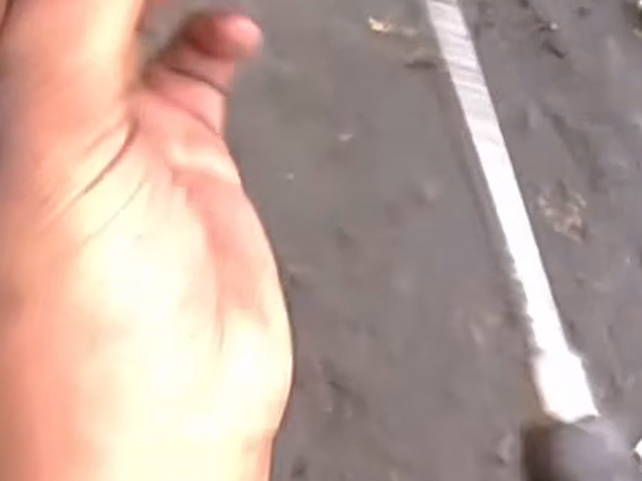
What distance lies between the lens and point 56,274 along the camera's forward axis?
0.598 feet

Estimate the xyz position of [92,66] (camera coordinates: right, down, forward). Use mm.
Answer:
(-37, -30, 184)

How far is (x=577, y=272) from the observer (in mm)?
599

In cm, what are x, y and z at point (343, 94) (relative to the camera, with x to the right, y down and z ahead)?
(1.4, -8.4, 59.5)

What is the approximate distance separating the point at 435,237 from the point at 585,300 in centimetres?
9.8

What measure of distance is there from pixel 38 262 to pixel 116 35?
0.130 feet

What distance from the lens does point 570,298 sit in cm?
59.7

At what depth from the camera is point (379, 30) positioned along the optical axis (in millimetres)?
605

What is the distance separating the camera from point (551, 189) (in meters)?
0.600

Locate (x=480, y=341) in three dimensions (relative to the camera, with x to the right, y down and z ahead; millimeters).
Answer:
(94, 60, 605)

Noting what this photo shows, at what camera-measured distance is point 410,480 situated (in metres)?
0.619

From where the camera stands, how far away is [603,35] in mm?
582

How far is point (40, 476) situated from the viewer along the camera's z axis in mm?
192

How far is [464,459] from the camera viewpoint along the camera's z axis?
2.005ft

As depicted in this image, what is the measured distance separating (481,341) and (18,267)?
449 mm
